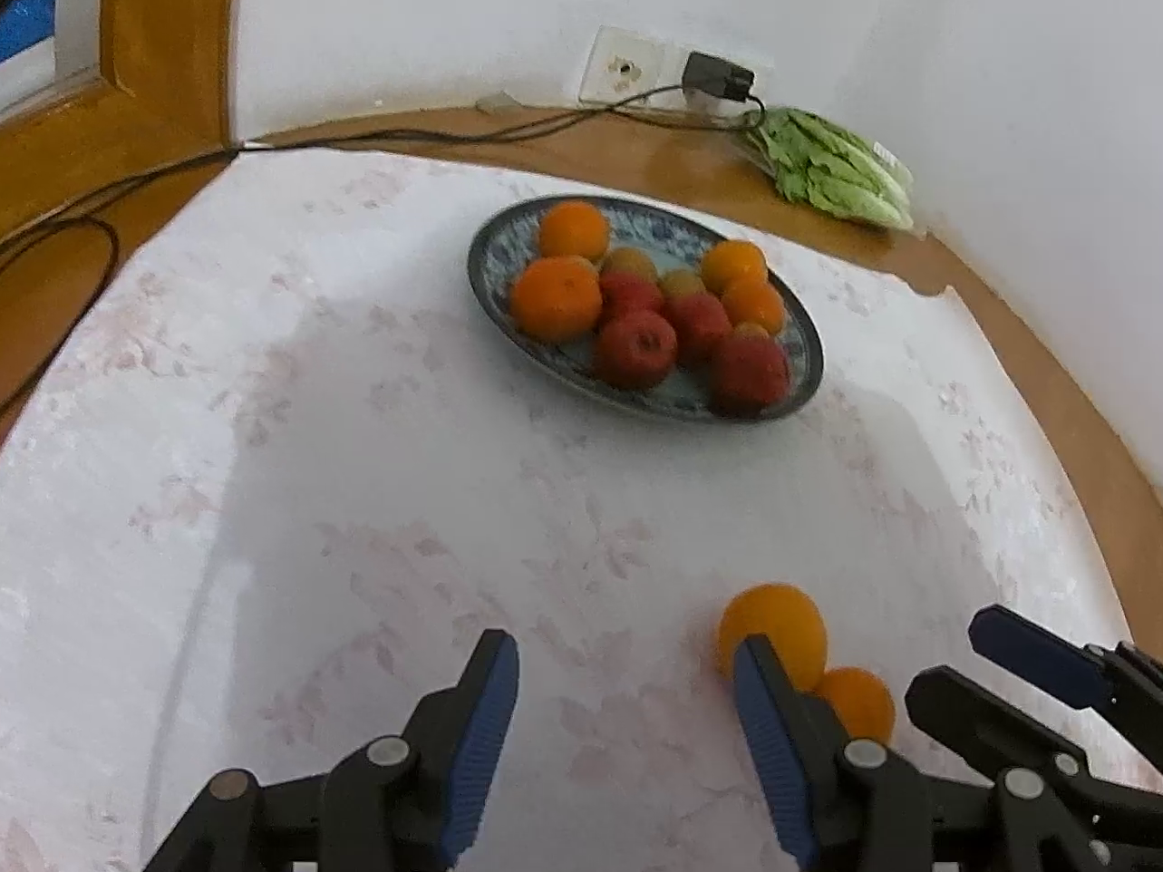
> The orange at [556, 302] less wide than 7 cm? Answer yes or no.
yes
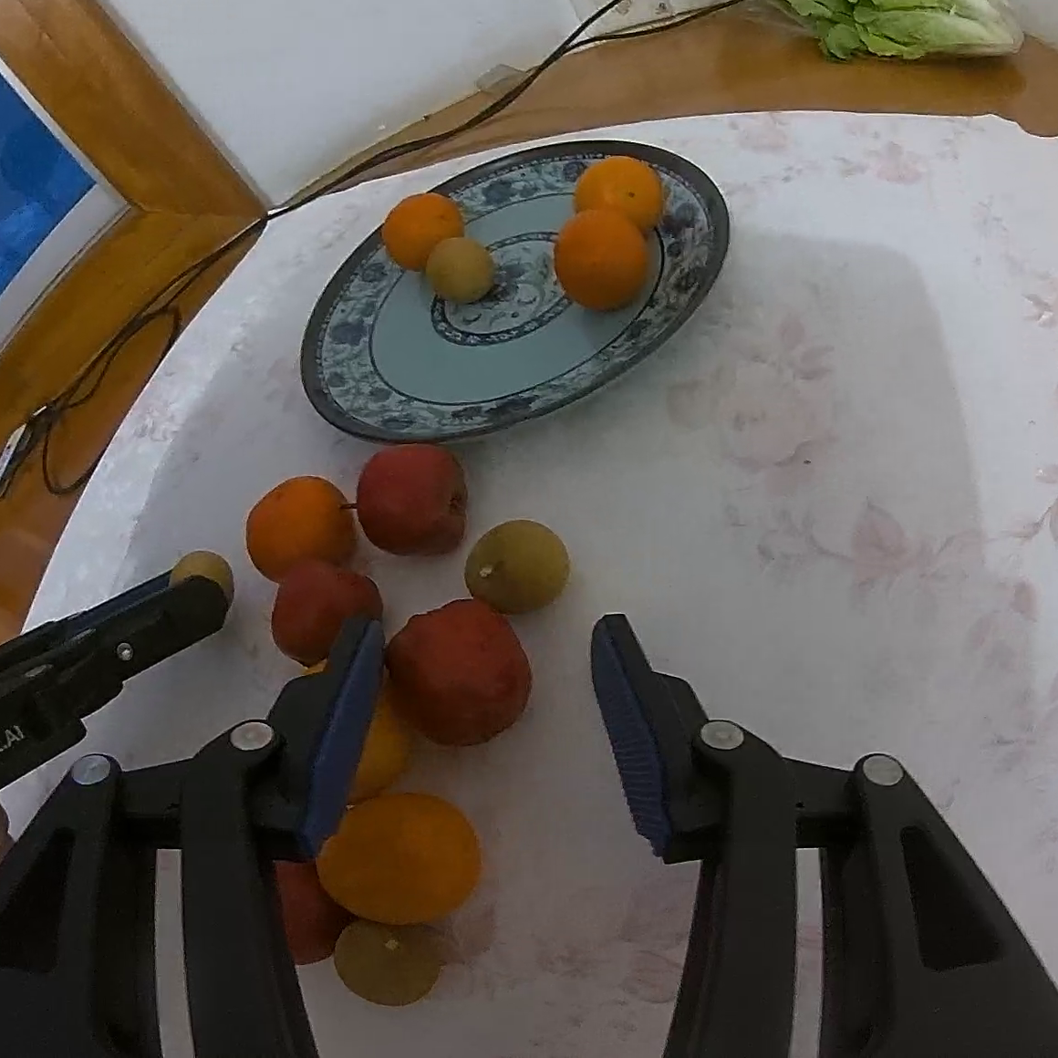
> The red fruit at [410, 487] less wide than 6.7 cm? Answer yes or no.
yes
